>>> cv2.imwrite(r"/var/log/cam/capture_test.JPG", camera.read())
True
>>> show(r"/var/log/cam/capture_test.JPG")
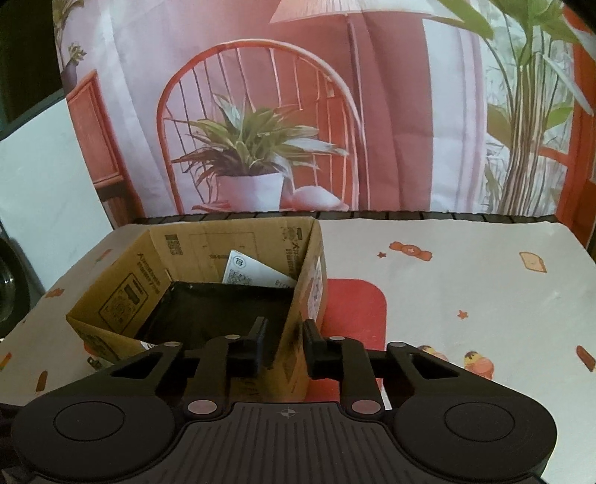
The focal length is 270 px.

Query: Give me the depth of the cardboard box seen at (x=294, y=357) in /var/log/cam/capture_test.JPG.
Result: 15.3 centimetres
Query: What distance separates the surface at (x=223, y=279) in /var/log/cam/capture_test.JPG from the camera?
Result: 31.4 centimetres
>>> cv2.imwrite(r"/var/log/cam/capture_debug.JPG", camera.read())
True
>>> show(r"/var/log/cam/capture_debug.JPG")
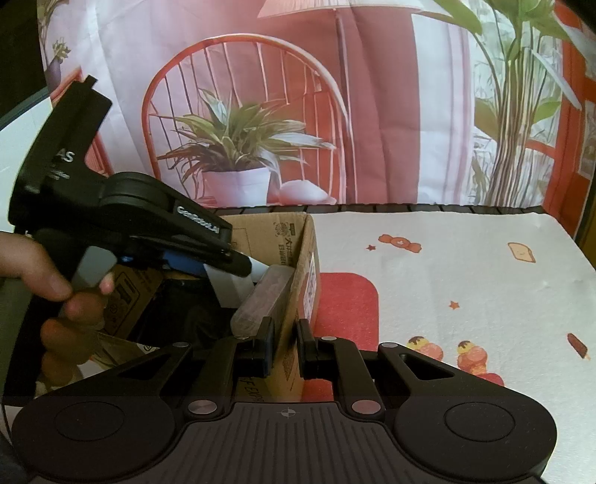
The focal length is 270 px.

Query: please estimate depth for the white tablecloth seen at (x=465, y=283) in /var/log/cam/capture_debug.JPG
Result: 27.7 centimetres
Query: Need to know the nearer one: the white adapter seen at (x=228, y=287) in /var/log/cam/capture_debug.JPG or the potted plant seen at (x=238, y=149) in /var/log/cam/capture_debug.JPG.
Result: the white adapter
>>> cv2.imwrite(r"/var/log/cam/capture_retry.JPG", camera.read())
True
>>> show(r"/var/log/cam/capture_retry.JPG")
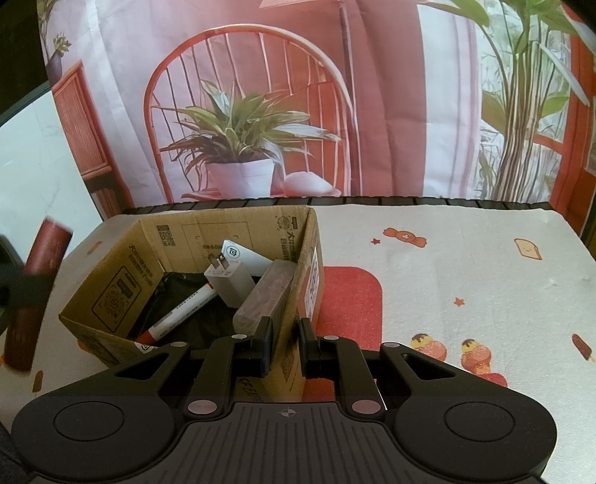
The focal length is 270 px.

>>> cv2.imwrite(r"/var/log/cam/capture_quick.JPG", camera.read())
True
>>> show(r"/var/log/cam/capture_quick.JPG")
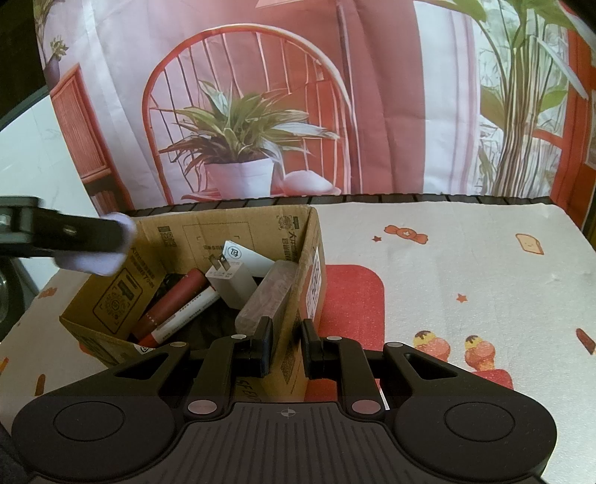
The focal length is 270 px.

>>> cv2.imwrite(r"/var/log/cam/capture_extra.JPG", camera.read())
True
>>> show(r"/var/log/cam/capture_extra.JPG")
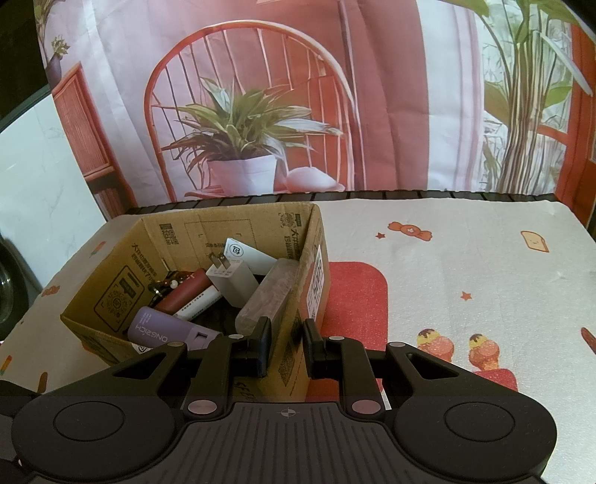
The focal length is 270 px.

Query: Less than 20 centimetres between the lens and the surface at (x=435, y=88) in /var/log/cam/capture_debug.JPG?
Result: nope
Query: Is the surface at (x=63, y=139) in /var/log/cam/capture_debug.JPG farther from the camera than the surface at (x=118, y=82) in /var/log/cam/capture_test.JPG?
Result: nope
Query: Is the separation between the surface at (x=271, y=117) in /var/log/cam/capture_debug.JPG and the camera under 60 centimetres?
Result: yep
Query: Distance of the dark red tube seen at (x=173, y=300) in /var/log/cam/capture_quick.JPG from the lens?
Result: 27.9 centimetres
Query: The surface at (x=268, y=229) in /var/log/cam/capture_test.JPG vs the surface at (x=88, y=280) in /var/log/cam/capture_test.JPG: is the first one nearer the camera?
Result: yep
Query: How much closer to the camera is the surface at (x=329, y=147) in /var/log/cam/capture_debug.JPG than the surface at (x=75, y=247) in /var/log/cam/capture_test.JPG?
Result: 66.5 centimetres
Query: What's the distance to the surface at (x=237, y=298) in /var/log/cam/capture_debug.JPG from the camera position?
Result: 26.1 centimetres
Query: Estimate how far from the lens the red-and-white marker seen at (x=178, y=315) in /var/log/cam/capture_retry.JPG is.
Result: 26.7 centimetres
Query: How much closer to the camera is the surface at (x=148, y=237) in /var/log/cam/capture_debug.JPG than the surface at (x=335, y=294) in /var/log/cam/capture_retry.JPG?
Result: 14.1 centimetres
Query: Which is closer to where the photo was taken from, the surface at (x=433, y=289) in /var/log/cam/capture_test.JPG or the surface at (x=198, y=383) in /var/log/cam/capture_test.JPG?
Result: the surface at (x=198, y=383) in /var/log/cam/capture_test.JPG
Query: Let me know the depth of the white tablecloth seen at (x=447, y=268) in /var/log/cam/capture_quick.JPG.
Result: 28.5 centimetres
